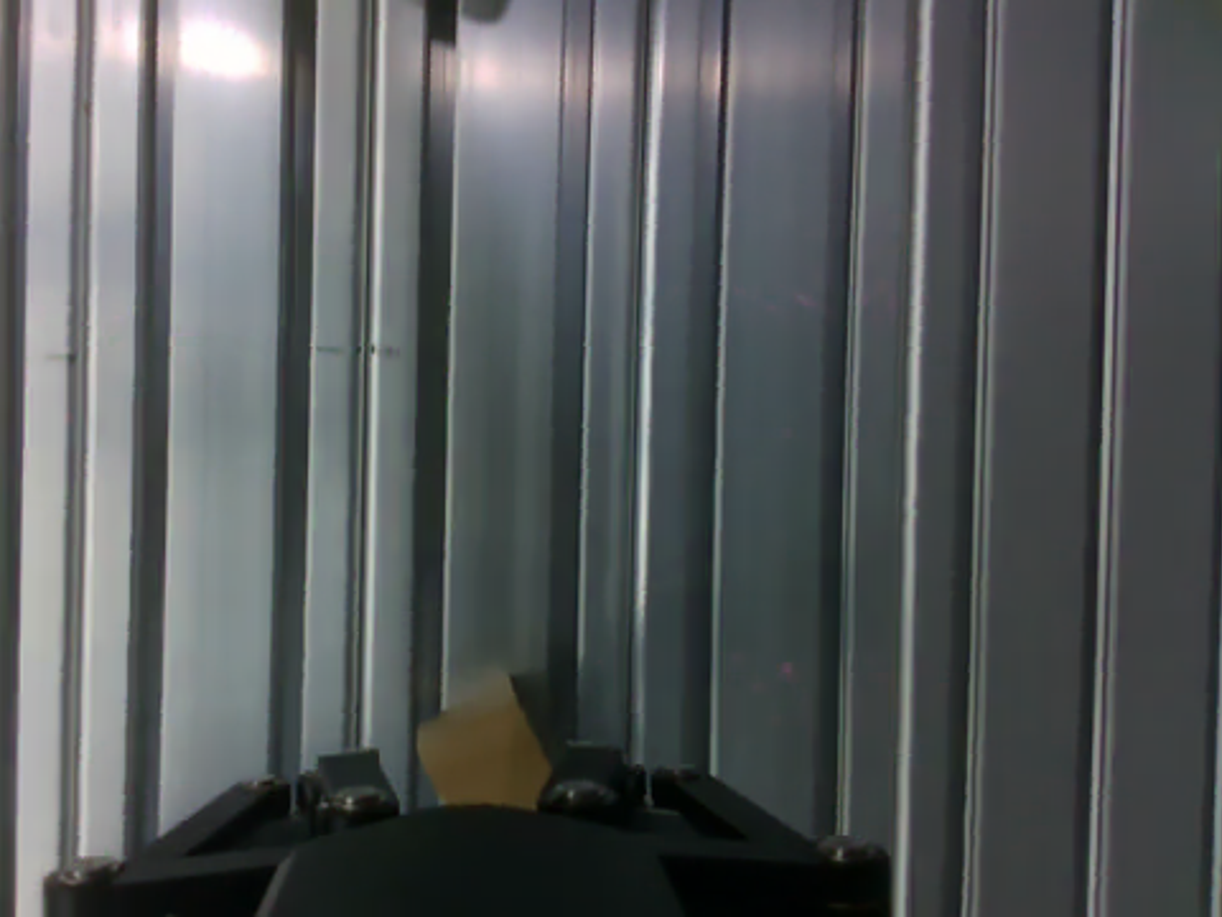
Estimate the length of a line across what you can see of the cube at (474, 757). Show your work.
True size ≈ 3.1 cm
Endpoints: (430, 778), (534, 730)
Size in pixels = √((534 − 430)² + (778 − 730)²) = 115 px
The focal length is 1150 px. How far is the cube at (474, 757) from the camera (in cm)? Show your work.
Depth = focal length × true size / size in pixels = 1150 × 3.1 / 115 = 31.0 cm
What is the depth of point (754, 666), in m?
0.336
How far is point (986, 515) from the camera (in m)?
0.338
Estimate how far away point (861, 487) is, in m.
0.336
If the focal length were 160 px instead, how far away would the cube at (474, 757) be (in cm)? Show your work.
Depth = focal length × true size / size in pixels = 160 × 3.1 / 115 = 4.3 cm
